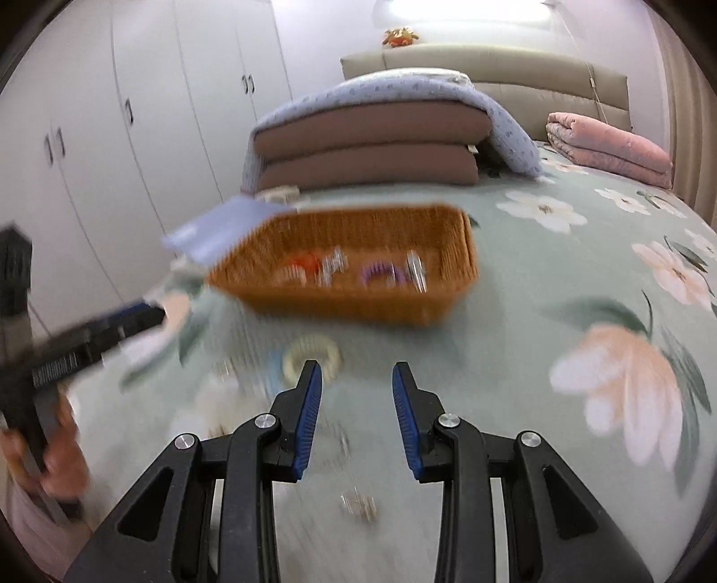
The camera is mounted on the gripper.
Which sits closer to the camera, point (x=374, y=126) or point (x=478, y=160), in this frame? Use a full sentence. Point (x=374, y=126) and point (x=478, y=160) differ in depth, and the closer of them is point (x=374, y=126).
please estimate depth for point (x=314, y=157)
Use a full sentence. The depth of point (x=314, y=157) is 65.8 centimeters.
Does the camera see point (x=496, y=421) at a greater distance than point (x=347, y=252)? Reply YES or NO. NO
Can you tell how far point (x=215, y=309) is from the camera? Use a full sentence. The scene depth at point (x=215, y=309) is 35.2 centimeters.
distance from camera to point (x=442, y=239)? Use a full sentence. The estimated depth of point (x=442, y=239) from the camera is 33.8 centimeters.
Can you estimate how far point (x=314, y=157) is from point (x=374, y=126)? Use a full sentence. distance from point (x=374, y=126) to point (x=314, y=157) is roughly 18.3 centimeters
